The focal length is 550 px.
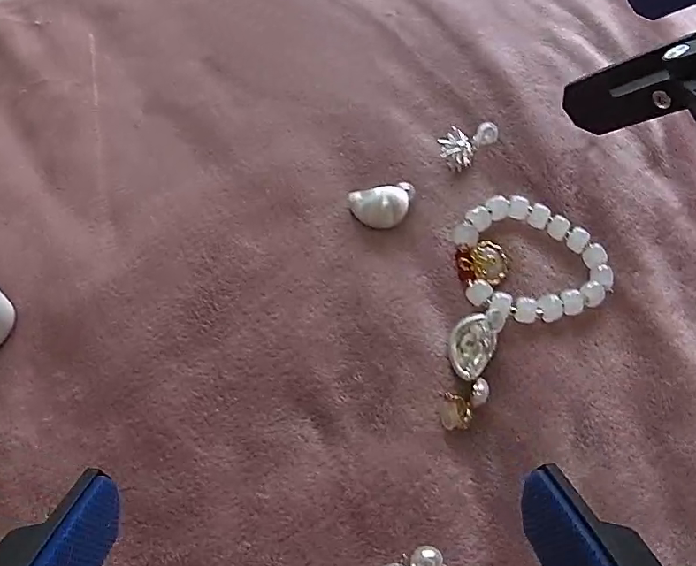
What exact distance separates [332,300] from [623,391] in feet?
0.399

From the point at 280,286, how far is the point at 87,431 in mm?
96

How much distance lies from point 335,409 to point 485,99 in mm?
170

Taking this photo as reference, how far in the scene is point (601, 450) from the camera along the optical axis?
0.182m

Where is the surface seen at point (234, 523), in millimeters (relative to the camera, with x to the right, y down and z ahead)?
(-39, 84, 174)

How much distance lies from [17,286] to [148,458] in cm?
10.8

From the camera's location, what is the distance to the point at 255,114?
256 millimetres

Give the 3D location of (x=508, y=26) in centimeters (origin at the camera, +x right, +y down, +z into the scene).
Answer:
(9.5, -15.1, 28.5)

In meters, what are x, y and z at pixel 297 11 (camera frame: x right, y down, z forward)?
(-0.027, -0.161, 0.292)

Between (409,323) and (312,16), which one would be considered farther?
(312,16)

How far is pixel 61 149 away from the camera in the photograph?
0.832ft

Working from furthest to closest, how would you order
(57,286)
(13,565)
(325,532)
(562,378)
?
(57,286), (562,378), (325,532), (13,565)

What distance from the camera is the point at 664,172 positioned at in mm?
235

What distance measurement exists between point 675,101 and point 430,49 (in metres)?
0.182

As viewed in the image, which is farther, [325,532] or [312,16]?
[312,16]

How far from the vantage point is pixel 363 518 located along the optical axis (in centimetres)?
17.7

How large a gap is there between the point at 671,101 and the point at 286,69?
20.2cm

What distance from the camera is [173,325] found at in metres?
0.207

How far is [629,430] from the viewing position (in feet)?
0.603

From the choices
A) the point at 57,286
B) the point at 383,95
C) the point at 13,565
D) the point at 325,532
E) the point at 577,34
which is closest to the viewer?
the point at 13,565

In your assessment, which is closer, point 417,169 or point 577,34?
point 417,169

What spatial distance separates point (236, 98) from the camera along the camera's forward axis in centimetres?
26.2

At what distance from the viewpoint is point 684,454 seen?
0.175 meters
